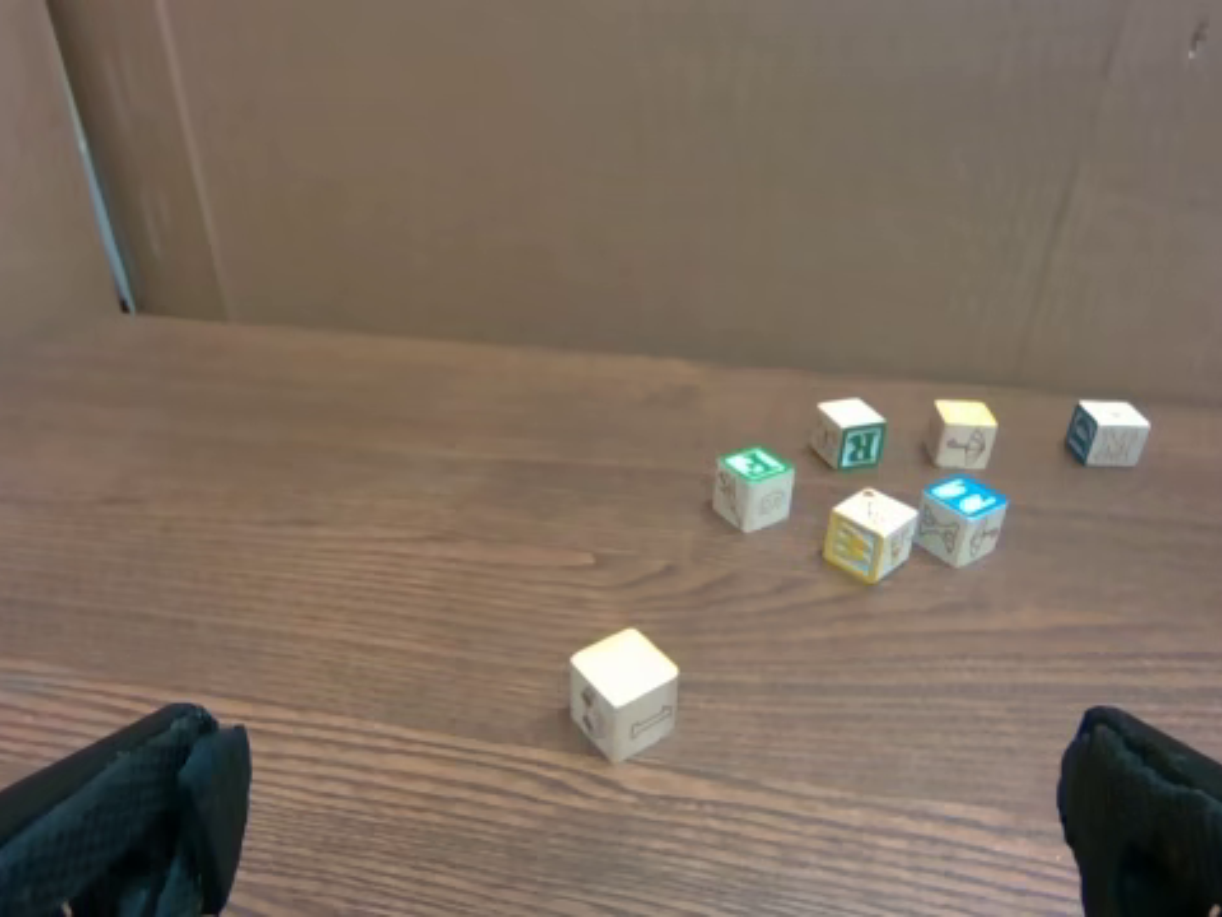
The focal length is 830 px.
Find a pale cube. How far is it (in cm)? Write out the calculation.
Pixel: (622, 673)
Edges: (574, 719), (676, 668)
Apparent size = √((676 − 574)² + (719 − 668)²) = 114 px
Real size ≈ 4.4 cm
Depth = focal length × real size / apparent size = 830 × 4.4 / 114 = 32.0 cm
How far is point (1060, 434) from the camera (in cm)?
53.4
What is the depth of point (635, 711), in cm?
29.2
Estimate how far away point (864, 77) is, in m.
0.524
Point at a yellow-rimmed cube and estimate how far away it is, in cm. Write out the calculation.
Pixel: (961, 434)
Edges: (927, 434), (996, 434)
Apparent size = 996 − 927 = 69 px
Real size ≈ 3.8 cm
Depth = focal length × real size / apparent size = 830 × 3.8 / 69 = 45.7 cm
